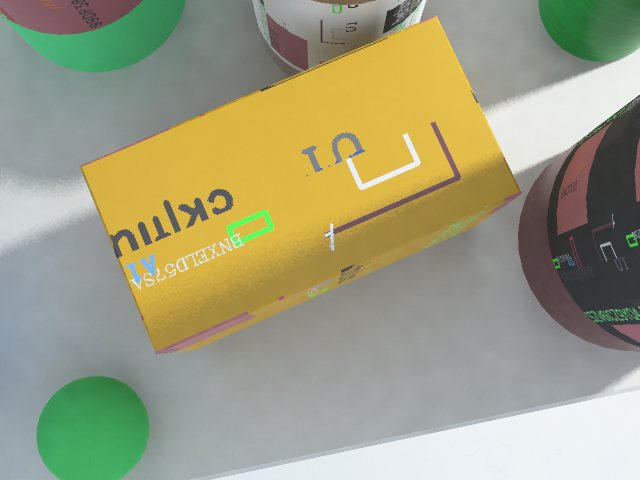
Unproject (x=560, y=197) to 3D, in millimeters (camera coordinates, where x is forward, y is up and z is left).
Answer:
(256, 14, -81)

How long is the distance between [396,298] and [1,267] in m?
0.160

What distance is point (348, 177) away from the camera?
0.772 feet

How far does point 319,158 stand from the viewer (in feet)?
0.775

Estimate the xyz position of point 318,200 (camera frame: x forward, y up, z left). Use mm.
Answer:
(234, 12, 0)

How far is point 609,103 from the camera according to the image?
31.5 cm

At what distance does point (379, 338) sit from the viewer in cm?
30.3

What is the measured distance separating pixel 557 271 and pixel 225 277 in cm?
11.7

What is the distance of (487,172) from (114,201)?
11.6 cm

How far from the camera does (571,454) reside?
1.080 meters

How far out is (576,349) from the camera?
0.302m

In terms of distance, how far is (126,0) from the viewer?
27.0 centimetres

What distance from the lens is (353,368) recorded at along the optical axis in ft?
0.989

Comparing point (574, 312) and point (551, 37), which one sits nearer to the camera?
point (574, 312)

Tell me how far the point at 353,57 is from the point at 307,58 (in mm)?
47

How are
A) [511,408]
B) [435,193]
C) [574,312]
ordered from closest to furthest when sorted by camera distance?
[435,193]
[574,312]
[511,408]

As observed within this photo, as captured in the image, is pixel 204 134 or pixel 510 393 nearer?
pixel 204 134
